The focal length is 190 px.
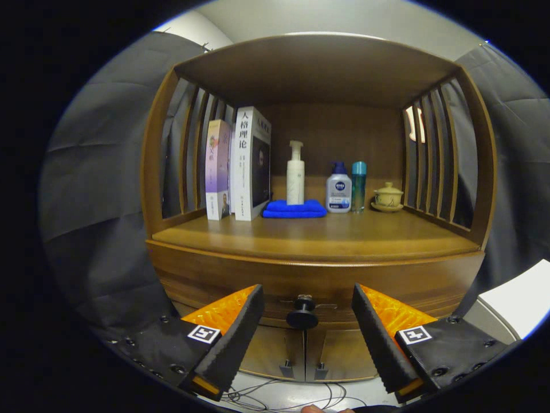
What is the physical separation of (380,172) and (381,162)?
3.5 centimetres

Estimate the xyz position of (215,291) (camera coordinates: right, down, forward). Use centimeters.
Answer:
(-8.8, 12.9, 22.4)

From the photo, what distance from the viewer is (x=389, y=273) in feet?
0.546

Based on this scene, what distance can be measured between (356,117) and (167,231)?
0.570 m

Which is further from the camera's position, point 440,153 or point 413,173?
point 413,173

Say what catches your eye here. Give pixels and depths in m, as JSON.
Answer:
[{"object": "closed brown wooden drawer", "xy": [315, 284], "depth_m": 0.190}]

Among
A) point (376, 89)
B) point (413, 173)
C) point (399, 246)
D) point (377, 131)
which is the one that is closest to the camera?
point (399, 246)

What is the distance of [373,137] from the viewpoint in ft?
1.486

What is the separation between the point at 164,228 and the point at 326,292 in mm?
290

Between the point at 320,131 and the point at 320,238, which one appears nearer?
the point at 320,238

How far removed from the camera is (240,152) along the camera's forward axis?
1.134 feet

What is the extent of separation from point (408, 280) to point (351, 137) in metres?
0.455

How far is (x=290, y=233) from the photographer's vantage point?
282 millimetres

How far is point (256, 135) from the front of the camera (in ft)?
1.198

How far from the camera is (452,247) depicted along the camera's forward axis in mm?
160

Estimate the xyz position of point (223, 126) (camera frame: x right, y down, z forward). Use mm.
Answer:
(-116, -189, 350)

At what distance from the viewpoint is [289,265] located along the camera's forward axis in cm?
19.3

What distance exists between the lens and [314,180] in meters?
0.516
